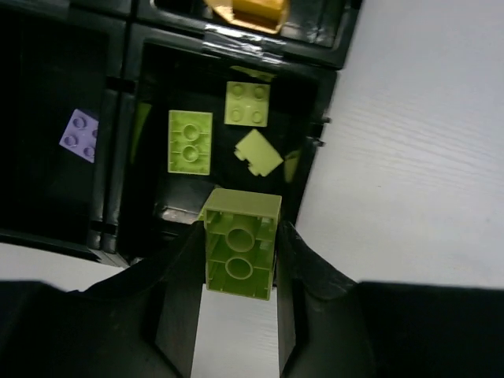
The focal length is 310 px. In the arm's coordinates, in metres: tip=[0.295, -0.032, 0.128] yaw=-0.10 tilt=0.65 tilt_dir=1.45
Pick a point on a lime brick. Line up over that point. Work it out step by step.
Lime brick: at (240, 253)
Where the gripper would land: (237, 229)
Offset right in the picture ≈ 0.002 m
Offset up in the picture ≈ -0.007 m
Picture right, in the arm's axes = (cos(yaw), sin(yaw)) = (cos(-0.10), sin(-0.10)) = (0.995, -0.100)
Picture up, in the arm's axes = (-sin(yaw), cos(yaw)) = (0.100, 0.995)
Move = offset right · picture right + offset up · picture up = 0.002 · (0.995, -0.100) + (-0.007) · (0.100, 0.995) = (0.001, -0.007) m
Goal = tip + move = (0.295, -0.032) + (0.001, -0.007) = (0.296, -0.039) m
Distance to move = √(0.001² + (-0.007)²) = 0.007 m
Lined up to begin with (within 0.02 m)? 0.007 < 0.02, so yes
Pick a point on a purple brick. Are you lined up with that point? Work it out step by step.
Purple brick: at (79, 134)
Where the gripper would land: (237, 229)
Offset right in the picture ≈ -0.122 m
Offset up in the picture ≈ 0.042 m
Picture right, in the arm's axes = (cos(yaw), sin(yaw)) = (cos(-0.10), sin(-0.10)) = (0.995, -0.100)
Picture up, in the arm's axes = (-sin(yaw), cos(yaw)) = (0.100, 0.995)
Move = offset right · picture right + offset up · picture up = -0.122 · (0.995, -0.100) + 0.042 · (0.100, 0.995) = (-0.117, 0.054) m
Goal = tip + move = (0.295, -0.032) + (-0.117, 0.054) = (0.178, 0.022) m
Distance to move = √((-0.117)² + 0.054²) = 0.129 m
Lined up (within 0.02 m)? 0.129 ≥ 0.02, so no
